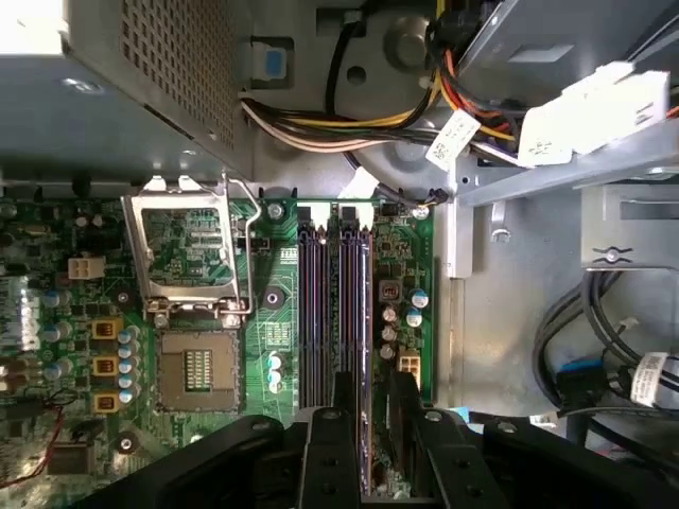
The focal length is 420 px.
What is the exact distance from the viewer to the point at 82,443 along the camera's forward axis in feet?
0.688

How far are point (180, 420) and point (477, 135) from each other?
0.661 feet

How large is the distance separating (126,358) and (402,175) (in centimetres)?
16.7

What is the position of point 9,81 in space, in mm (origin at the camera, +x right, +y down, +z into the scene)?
(-61, -33, 76)

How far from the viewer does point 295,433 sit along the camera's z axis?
113mm

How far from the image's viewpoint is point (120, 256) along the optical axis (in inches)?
8.15

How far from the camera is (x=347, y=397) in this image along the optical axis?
14.0cm

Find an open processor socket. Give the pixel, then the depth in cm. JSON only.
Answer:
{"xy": [196, 366], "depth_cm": 21.0}

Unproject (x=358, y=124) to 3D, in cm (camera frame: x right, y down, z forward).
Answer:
(0.9, -6.6, 20.7)

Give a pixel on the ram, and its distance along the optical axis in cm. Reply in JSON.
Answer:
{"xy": [363, 319], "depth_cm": 19.8}

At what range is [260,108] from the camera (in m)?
0.192

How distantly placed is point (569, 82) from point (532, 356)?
138 mm

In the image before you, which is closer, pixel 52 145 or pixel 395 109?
pixel 52 145

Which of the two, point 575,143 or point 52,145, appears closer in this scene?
point 575,143

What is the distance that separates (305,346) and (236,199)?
0.256 ft

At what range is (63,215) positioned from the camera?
0.206 metres

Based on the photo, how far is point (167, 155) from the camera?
0.142 meters

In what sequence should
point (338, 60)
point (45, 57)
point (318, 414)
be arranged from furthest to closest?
point (338, 60), point (318, 414), point (45, 57)

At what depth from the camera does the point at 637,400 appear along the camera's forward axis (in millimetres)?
183

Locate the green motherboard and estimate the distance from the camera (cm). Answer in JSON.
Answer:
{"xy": [277, 319], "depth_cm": 21.0}
